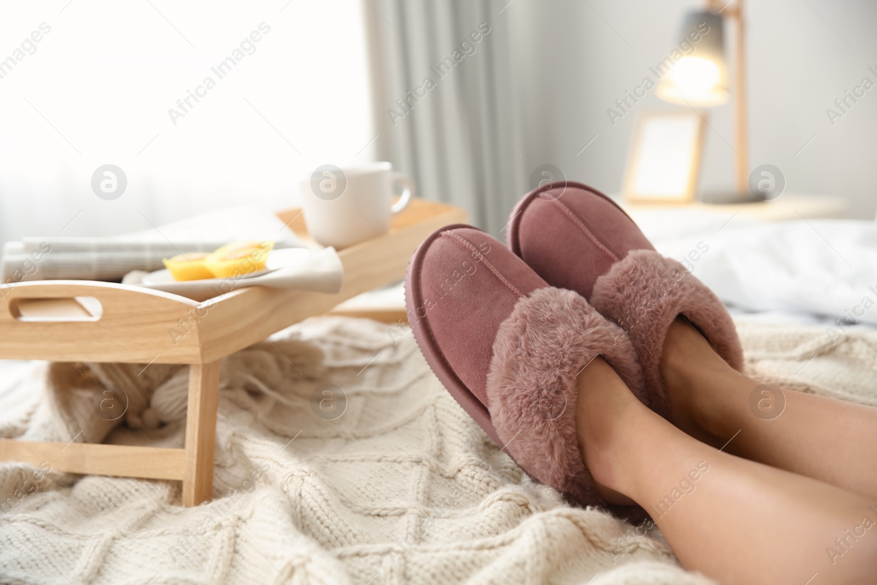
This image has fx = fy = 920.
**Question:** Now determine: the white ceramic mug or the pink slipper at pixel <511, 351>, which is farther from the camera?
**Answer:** white ceramic mug

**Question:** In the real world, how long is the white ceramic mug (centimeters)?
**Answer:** 12.1

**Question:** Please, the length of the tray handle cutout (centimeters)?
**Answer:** 8.1

